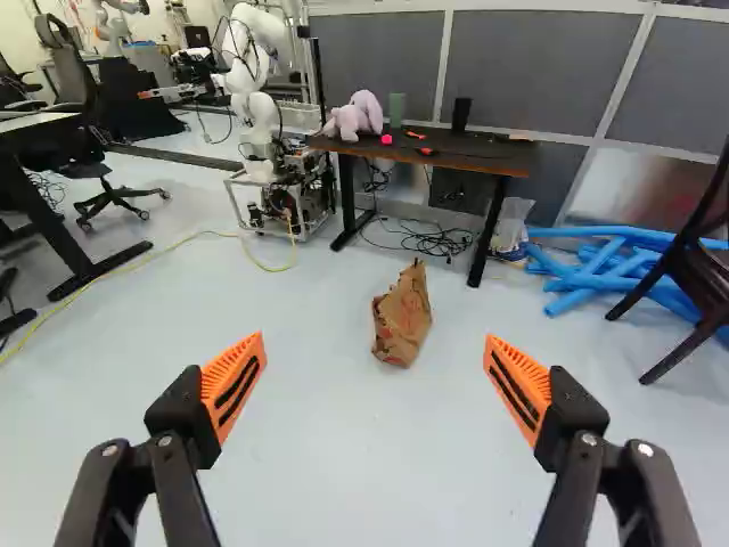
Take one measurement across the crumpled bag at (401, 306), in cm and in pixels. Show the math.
Physical size ≈ 37.5 cm
Opposite edges: (401, 271), (401, 367)
Size in pixels = 367 - 271 = 96 px
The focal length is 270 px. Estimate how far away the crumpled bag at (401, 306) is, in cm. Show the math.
Distance = focal length × physical size / size in pixels = 270 × 37.5 / 96 = 105.5 cm
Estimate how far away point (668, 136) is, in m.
1.238
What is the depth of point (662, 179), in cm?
134.5
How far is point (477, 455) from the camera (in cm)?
87.8
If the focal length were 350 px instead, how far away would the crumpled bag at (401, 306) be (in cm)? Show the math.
Distance = focal length × physical size / size in pixels = 350 × 37.5 / 96 = 136.7 cm
